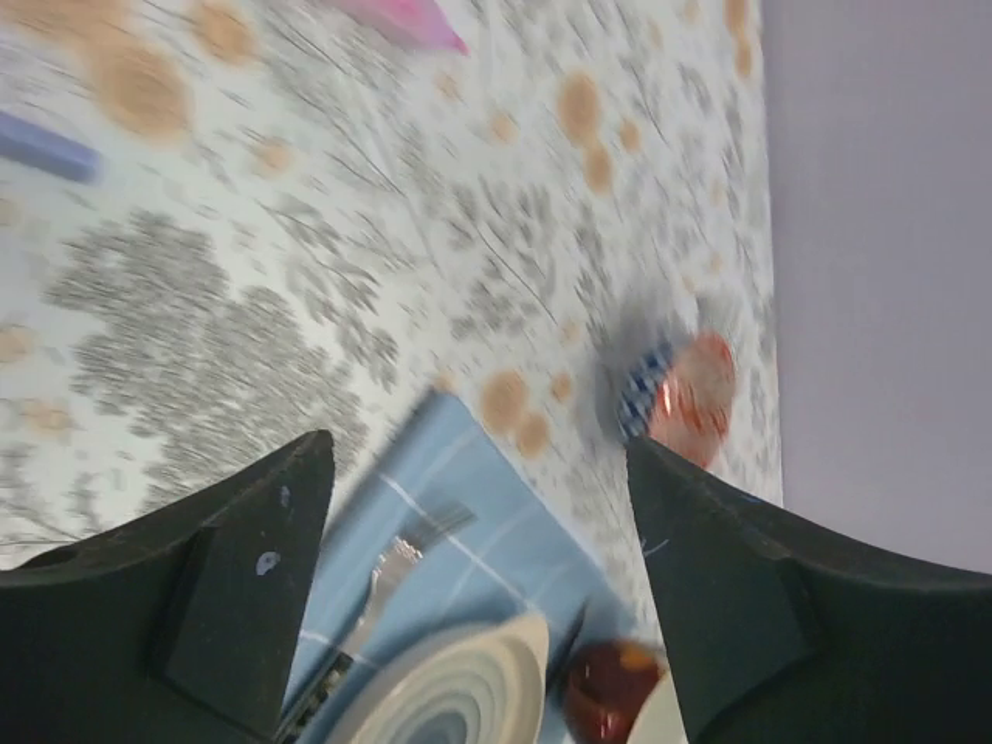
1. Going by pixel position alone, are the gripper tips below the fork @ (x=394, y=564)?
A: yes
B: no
B
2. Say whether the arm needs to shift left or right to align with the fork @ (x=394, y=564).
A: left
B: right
A
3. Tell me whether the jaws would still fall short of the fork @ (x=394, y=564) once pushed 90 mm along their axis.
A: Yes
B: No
B
